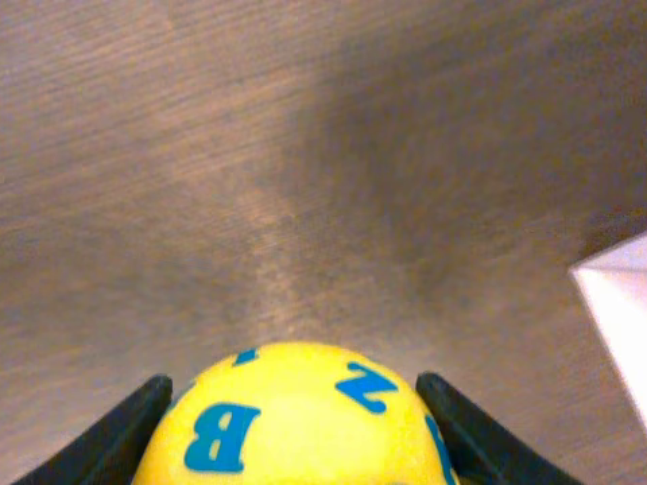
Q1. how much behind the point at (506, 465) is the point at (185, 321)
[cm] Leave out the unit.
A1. 9.2

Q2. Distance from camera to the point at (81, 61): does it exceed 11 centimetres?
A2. Yep.

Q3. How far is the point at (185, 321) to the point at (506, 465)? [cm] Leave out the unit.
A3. 11.8

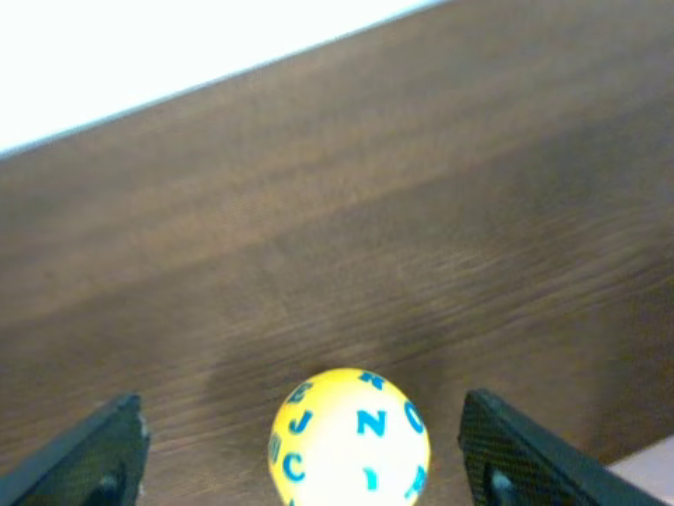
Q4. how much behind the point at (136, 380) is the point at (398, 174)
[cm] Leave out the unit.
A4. 3.9

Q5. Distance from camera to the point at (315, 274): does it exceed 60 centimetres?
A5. Nope.

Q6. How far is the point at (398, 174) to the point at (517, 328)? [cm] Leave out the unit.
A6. 11.5

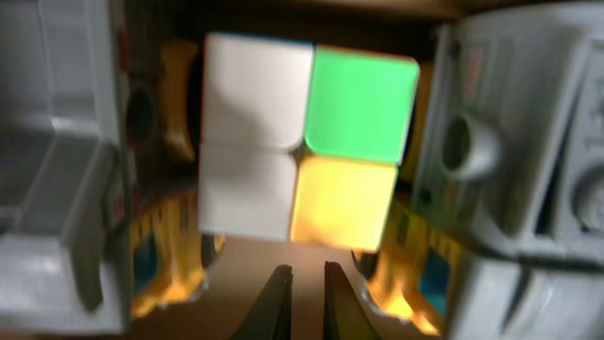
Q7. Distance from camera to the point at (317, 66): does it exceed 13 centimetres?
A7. Nope.

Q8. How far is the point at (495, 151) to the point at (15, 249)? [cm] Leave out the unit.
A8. 9.1

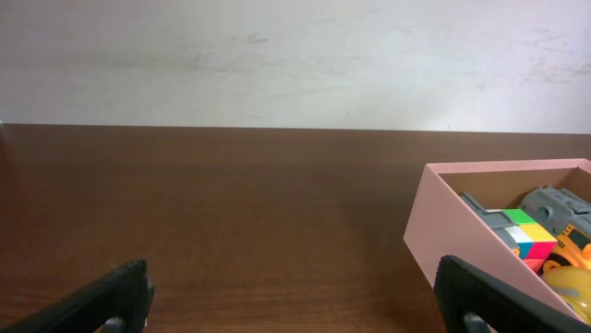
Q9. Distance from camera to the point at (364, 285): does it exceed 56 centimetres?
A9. Nope.

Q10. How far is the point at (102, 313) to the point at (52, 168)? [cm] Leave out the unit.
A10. 50.7

